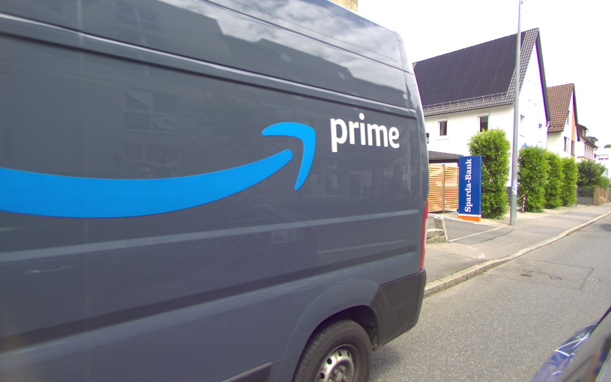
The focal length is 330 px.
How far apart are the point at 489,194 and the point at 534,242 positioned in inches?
197

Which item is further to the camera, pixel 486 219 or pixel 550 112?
pixel 550 112

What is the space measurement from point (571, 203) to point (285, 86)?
103ft

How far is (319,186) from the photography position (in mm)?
1842

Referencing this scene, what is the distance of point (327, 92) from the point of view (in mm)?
1892

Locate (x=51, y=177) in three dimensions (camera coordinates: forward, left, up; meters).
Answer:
(1.09, 0.85, 0.05)

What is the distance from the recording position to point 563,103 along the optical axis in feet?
116

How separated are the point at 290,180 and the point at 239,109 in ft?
1.87

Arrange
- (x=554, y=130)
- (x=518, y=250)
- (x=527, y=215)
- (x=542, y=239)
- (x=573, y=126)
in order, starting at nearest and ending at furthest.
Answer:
1. (x=518, y=250)
2. (x=542, y=239)
3. (x=527, y=215)
4. (x=554, y=130)
5. (x=573, y=126)

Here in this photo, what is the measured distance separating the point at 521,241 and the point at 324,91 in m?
9.67

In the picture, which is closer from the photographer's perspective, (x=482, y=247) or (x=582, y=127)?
(x=482, y=247)

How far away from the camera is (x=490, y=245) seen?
8465 mm

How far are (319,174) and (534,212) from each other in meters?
19.8

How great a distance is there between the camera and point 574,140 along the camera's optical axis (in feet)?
121

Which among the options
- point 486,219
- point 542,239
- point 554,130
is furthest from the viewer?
point 554,130

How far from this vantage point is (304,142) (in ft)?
6.47

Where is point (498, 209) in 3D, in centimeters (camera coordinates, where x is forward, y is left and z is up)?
(1412, -818, -73)

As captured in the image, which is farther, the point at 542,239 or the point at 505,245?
the point at 542,239

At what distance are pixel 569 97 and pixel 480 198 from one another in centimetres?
3258

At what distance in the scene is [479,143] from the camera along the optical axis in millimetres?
13988

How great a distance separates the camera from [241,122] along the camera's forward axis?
57.6 inches

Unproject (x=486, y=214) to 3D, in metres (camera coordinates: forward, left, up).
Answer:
(14.14, -7.67, -0.96)

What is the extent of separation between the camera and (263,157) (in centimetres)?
168
